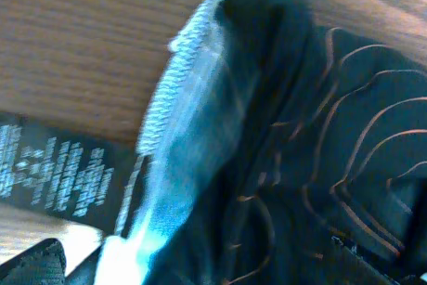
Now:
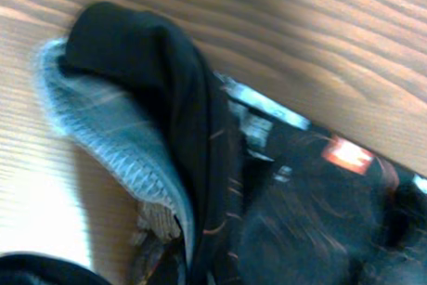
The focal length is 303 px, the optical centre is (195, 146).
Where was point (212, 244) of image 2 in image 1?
on the gripper
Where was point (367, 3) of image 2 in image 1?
out of view
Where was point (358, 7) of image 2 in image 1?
out of view
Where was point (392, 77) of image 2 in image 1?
out of view
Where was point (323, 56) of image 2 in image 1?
out of view
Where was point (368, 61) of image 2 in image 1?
out of view
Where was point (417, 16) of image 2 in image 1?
out of view
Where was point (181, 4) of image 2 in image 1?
out of view
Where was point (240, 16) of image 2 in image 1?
out of view
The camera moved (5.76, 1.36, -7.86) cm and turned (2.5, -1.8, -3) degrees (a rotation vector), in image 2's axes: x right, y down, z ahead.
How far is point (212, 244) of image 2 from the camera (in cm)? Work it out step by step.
Match in image 1: it moves with the camera, so can't triangulate
Depth ≈ 8.2 cm
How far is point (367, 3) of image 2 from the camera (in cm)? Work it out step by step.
Match in image 1: out of view, so can't triangulate
Depth ≈ 20.7 cm
